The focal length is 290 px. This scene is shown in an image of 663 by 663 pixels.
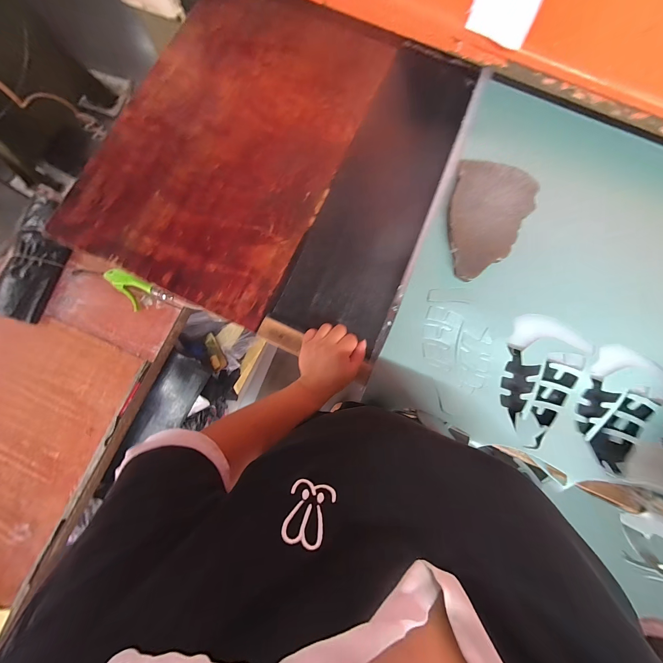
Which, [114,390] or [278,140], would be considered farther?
[114,390]

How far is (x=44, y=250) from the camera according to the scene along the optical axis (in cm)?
69.3

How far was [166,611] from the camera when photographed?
12.9 cm

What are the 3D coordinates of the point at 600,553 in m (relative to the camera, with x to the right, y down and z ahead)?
(0.440, 0.362, 0.462)

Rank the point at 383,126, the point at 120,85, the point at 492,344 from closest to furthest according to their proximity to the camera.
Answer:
the point at 492,344
the point at 383,126
the point at 120,85

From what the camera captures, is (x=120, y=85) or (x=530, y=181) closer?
(x=530, y=181)

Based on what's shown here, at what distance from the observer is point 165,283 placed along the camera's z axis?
480mm

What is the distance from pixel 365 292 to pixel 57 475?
2.686 feet

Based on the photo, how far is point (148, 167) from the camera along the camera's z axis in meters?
0.52

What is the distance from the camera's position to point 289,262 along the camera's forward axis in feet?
1.59

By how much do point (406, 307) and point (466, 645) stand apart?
361mm

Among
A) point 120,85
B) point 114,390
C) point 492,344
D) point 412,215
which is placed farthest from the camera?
point 120,85

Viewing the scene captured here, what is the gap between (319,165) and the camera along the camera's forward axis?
51.5 centimetres

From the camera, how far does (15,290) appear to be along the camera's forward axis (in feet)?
2.25

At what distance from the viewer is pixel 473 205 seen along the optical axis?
1.447 ft

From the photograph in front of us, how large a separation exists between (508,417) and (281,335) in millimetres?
359

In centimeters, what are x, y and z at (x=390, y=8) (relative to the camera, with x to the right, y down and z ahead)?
(9.3, -50.6, 45.2)

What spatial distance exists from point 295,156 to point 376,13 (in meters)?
0.24

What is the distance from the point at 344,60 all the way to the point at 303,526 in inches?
29.28

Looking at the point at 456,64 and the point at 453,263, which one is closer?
the point at 453,263

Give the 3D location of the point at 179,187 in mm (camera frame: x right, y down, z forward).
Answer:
(-266, -253, 503)

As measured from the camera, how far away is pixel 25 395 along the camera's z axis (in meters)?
0.67

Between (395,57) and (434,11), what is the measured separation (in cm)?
12.2
